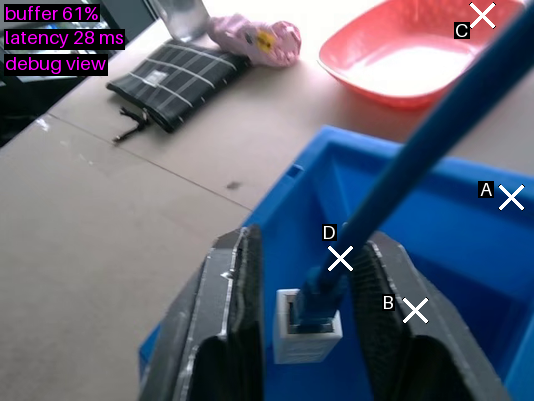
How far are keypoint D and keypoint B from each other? 0.7 in
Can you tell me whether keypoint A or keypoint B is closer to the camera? keypoint B
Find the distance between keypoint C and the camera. 11.7 in
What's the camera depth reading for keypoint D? 2.8 in
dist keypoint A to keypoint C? 10.2 in
